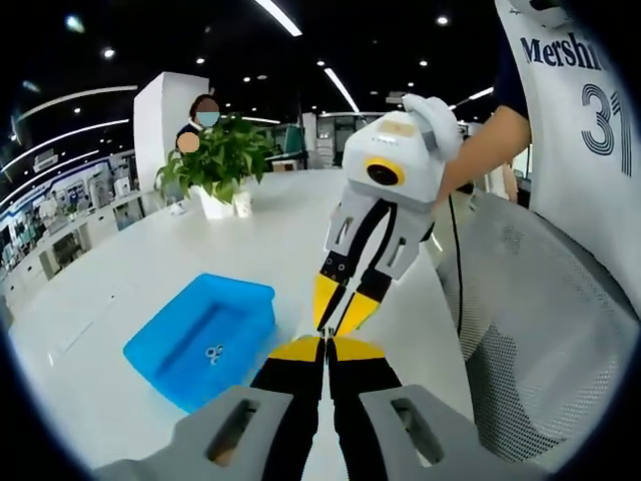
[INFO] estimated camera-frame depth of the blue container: 0.19 meters
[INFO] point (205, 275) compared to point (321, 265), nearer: point (205, 275)
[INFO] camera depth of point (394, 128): 0.12 meters
